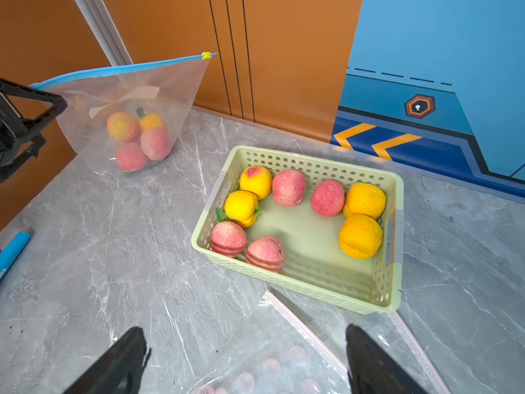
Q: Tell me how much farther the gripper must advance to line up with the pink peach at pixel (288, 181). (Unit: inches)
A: 13.1 inches.
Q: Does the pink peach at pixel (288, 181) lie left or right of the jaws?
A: Right.
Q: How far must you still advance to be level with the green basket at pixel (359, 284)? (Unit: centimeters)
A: 22.9 centimeters.
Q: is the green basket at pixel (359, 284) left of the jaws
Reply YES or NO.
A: NO.
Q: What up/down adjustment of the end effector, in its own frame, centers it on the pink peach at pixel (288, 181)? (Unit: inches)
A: Down: 2.6 inches.
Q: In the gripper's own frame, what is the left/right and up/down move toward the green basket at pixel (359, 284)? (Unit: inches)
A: Right: 7.2 inches, down: 7.6 inches.
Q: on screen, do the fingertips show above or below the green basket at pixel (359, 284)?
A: Below.
